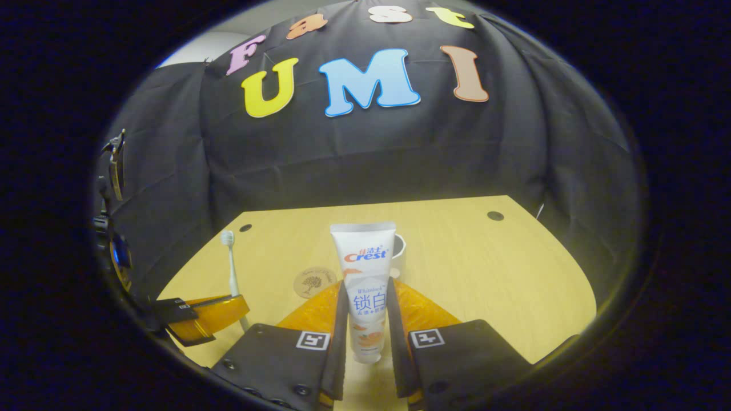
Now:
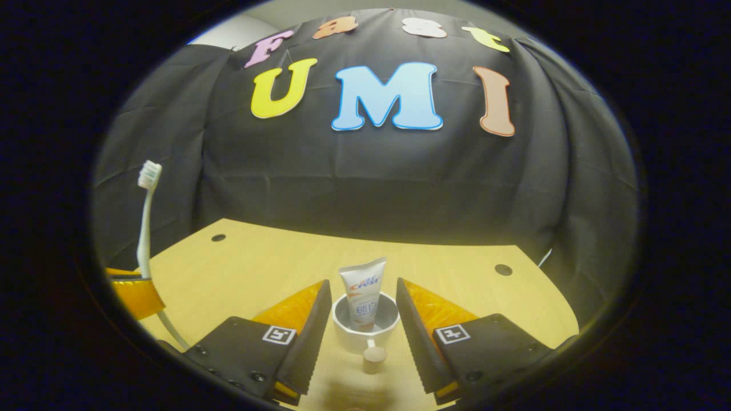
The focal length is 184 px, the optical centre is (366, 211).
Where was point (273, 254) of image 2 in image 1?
[299, 228]
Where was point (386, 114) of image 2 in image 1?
[371, 97]
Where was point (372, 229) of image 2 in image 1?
[377, 195]
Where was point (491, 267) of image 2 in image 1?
[484, 214]
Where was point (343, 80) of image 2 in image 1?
[326, 73]
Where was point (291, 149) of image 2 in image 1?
[293, 139]
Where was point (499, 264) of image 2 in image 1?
[491, 211]
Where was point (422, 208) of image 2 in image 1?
[417, 171]
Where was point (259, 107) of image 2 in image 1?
[254, 108]
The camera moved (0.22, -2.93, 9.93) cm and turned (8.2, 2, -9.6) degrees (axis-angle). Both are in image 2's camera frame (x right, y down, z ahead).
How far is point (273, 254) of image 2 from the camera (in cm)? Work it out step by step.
In image 1: (299, 228)
Lens distortion: too large to triangulate
Depth ≈ 41.4 cm
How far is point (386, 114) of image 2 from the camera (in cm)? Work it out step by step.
In image 1: (371, 97)
Lens distortion: too large to triangulate
Depth ≈ 50.5 cm
